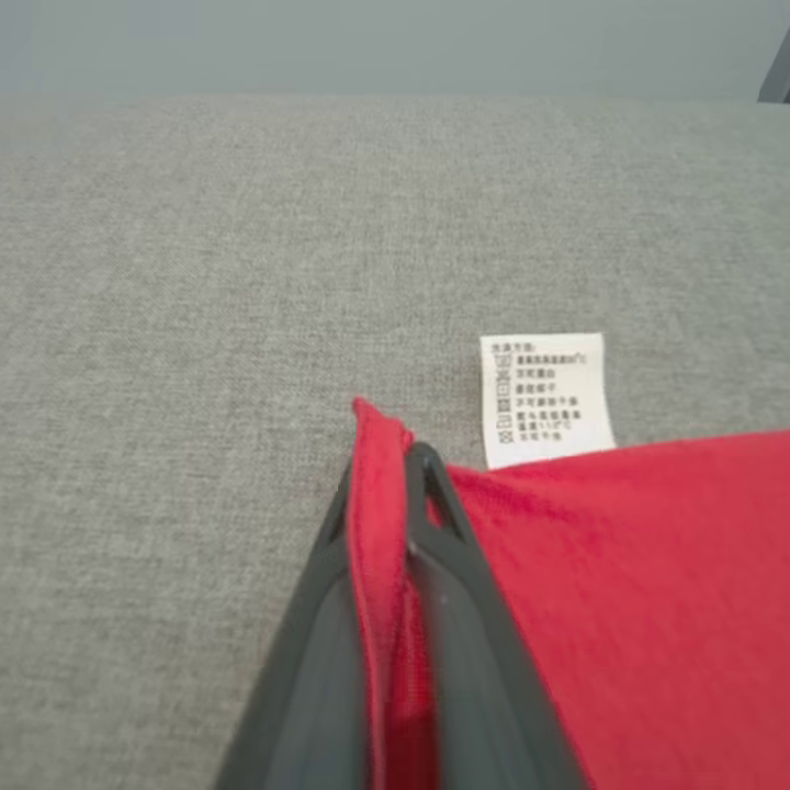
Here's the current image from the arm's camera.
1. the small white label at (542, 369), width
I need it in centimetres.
2.6 centimeters
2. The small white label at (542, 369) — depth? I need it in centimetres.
11.2 centimeters
